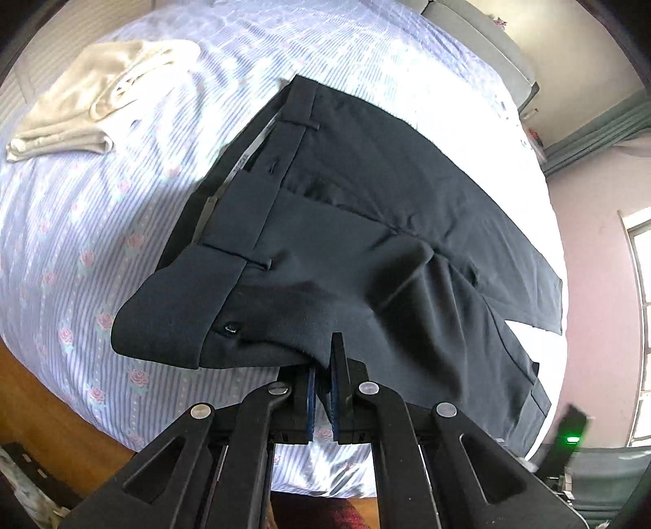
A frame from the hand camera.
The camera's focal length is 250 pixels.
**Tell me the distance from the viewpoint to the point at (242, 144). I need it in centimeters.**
25.1 centimetres

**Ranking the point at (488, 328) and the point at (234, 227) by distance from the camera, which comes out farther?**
the point at (488, 328)

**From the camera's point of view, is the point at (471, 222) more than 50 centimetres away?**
nope

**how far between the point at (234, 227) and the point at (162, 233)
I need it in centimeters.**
9.1 centimetres

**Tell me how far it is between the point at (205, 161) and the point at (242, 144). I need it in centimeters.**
4.8 centimetres

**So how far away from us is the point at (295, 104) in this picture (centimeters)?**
28.2 centimetres

